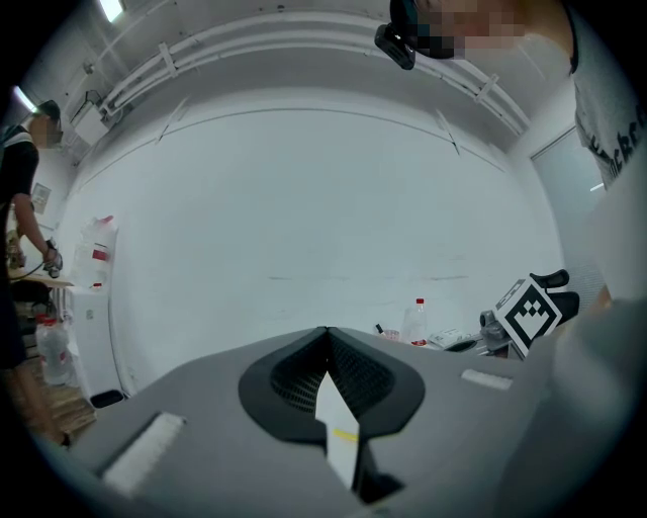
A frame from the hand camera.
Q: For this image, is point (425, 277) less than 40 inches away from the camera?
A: yes
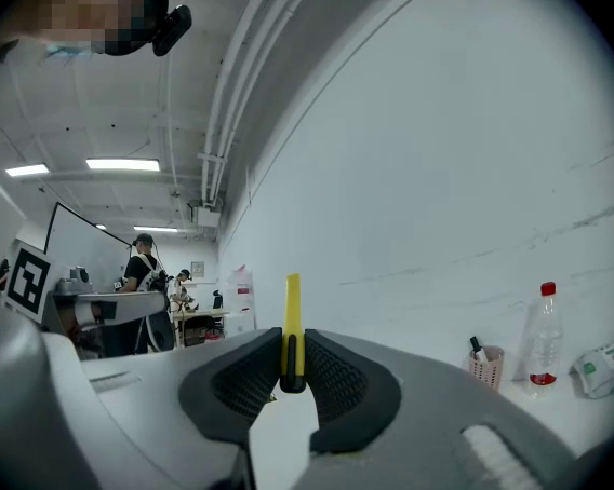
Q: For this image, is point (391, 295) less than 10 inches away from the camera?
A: no
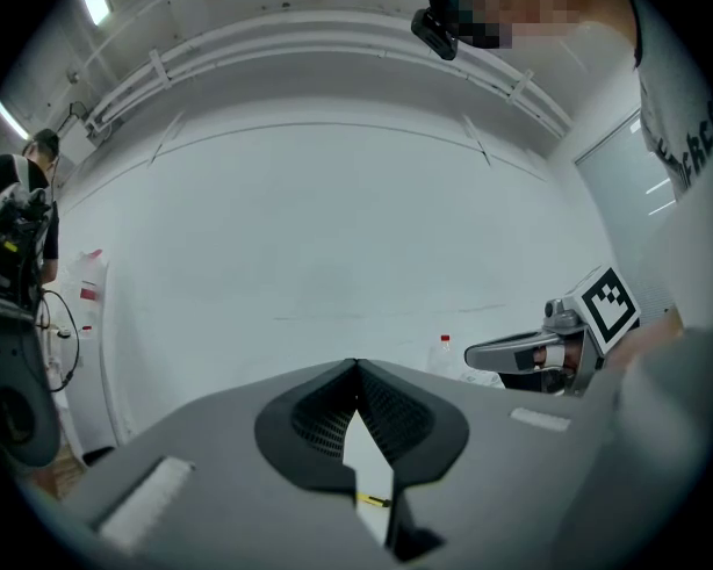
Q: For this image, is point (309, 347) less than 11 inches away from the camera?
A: no
